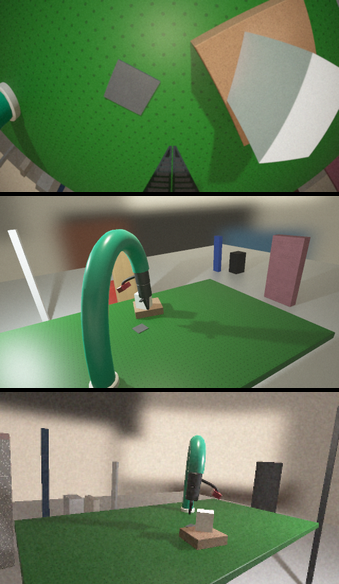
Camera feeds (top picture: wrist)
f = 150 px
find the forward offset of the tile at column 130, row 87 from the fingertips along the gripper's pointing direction The tile at column 130, row 87: 0.071 m.
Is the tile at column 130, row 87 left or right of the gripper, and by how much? Estimate: 0.052 m to the left.
